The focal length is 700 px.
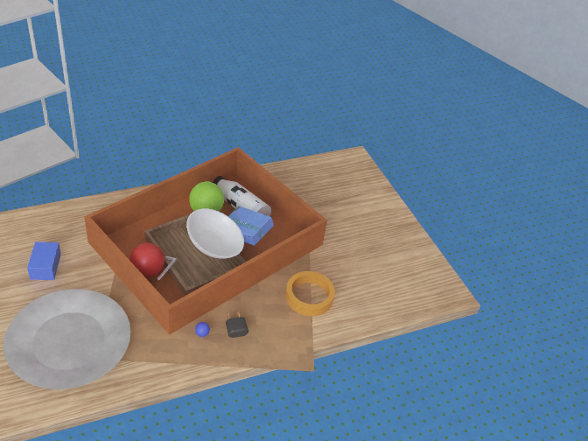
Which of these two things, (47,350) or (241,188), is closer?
(47,350)

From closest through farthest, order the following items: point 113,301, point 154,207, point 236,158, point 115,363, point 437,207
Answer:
point 115,363, point 113,301, point 154,207, point 236,158, point 437,207

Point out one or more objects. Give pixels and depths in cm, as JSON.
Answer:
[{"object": "plate", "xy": [66, 339], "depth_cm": 128.0}, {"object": "box", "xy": [251, 224], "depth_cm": 145.3}, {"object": "bottle", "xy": [241, 196], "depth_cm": 153.5}]

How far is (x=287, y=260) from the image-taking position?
4.794 ft

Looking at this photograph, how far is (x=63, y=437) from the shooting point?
6.246ft

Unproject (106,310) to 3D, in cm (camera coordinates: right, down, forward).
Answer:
(-35.8, 17.1, 132.7)

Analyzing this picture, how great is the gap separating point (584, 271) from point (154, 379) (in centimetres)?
186.7

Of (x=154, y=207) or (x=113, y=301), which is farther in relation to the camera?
(x=154, y=207)

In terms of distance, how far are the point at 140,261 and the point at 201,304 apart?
0.151 m

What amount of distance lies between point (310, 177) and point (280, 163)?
8.5 centimetres

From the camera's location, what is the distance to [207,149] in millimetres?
2870

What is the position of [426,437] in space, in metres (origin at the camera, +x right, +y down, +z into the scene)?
(0.380, 0.621, 2.029)

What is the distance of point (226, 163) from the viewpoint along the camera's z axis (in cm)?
161.4

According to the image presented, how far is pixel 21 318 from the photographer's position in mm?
1290

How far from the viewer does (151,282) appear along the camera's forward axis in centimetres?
140.0

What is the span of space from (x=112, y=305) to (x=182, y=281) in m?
0.142

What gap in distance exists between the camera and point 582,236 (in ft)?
8.918

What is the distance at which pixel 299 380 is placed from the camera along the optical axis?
2.120 meters
